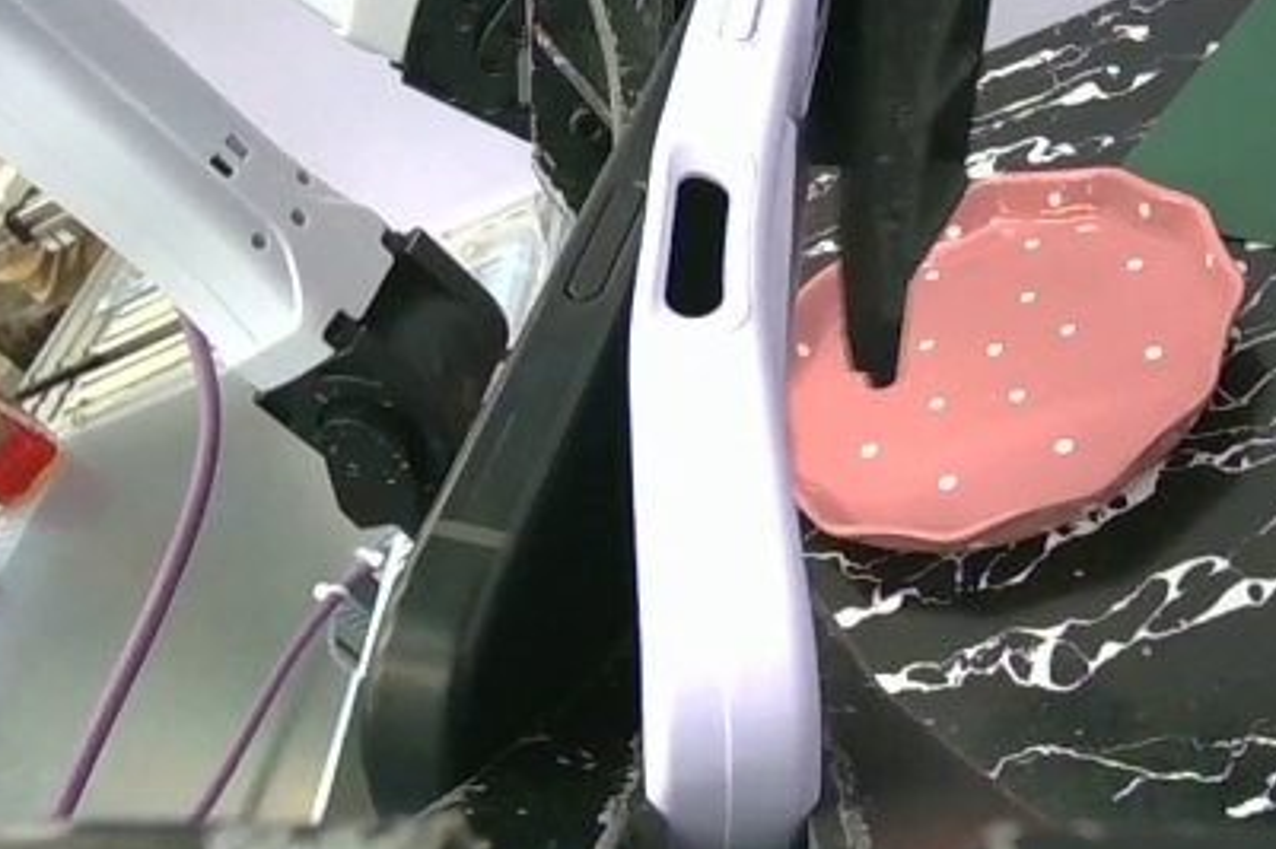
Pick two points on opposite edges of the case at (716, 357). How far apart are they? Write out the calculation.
Actual size ≈ 1.3 cm
Opposite edges: (628, 356), (787, 359)
Apparent size = √((787 − 628)² + (359 − 356)²) = 159 px
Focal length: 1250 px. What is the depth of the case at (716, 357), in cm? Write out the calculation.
Distance from the camera = focal length × actual size / apparent size = 1250 × 1.3 / 159 = 10.2 cm
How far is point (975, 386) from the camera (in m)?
0.484
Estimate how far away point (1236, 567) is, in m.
0.392
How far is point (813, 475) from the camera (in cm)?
49.0
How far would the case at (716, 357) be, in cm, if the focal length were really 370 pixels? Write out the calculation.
Distance from the camera = focal length × actual size / apparent size = 370 × 1.3 / 159 = 3.0 cm
